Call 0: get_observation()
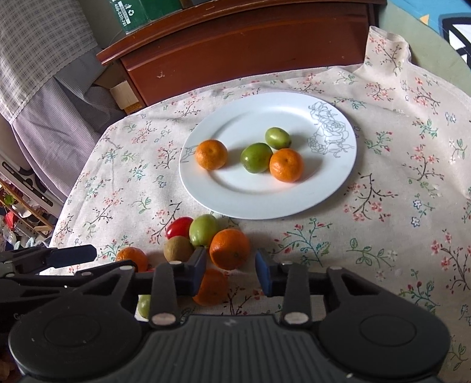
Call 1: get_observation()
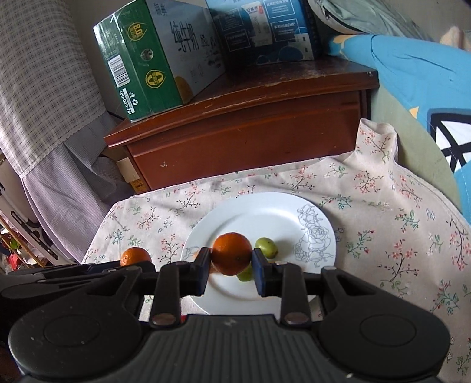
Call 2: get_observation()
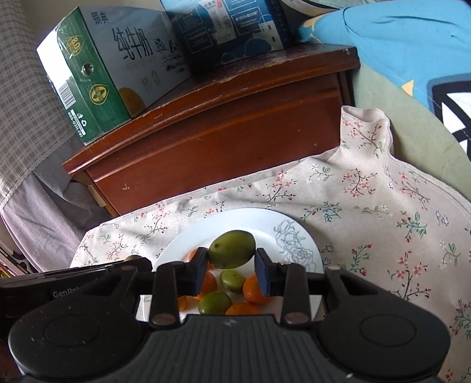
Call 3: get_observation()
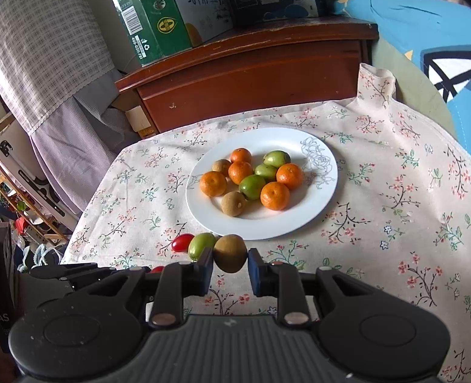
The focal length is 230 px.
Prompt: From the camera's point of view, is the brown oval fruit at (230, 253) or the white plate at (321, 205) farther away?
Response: The white plate

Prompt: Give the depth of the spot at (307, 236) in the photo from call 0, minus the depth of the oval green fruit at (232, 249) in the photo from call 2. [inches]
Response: 1.4 inches

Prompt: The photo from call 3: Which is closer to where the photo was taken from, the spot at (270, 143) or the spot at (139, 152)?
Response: The spot at (270, 143)

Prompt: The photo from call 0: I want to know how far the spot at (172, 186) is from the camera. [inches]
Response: 10.3 inches

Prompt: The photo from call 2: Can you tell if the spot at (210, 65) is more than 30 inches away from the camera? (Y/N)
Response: N

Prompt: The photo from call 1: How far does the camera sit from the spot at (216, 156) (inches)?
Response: 15.7 inches

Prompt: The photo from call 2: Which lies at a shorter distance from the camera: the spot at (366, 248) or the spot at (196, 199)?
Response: The spot at (366, 248)

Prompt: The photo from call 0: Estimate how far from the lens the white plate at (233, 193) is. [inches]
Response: 8.7 inches

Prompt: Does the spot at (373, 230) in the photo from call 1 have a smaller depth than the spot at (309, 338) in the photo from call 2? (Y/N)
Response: N

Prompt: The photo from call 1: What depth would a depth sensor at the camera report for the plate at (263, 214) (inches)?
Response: 13.1 inches

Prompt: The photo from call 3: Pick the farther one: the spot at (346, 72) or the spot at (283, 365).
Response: The spot at (346, 72)

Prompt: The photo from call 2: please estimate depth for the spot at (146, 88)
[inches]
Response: 12.3 inches

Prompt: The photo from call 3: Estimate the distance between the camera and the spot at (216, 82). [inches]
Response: 14.7 inches

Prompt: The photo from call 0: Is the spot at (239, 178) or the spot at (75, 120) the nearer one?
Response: The spot at (239, 178)

